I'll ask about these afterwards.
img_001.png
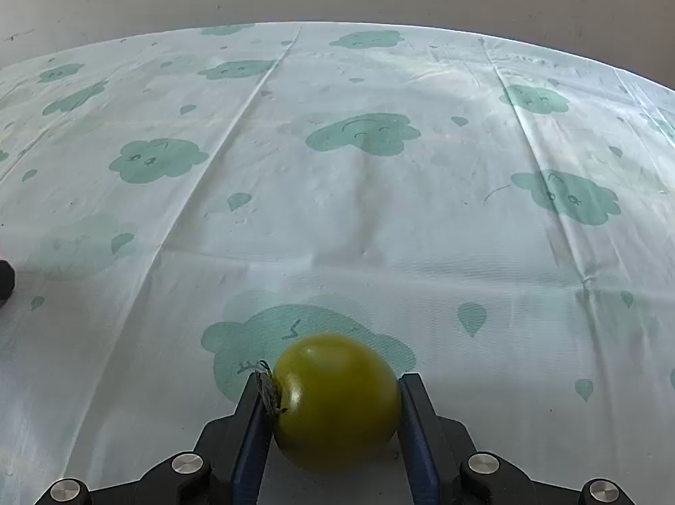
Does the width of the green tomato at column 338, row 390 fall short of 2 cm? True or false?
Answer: false
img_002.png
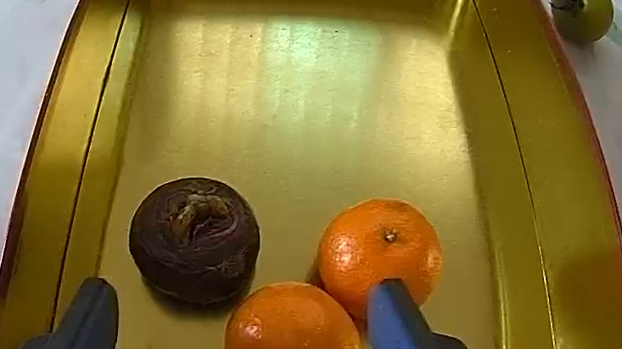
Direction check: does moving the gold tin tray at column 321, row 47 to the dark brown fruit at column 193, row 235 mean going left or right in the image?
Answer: left
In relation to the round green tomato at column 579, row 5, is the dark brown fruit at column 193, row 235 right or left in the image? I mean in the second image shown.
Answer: left
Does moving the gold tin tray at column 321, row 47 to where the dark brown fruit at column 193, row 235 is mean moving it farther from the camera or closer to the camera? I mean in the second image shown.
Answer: closer
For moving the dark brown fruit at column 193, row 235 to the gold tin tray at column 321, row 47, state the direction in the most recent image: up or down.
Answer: up
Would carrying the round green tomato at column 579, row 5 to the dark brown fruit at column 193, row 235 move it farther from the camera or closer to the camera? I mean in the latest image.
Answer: closer
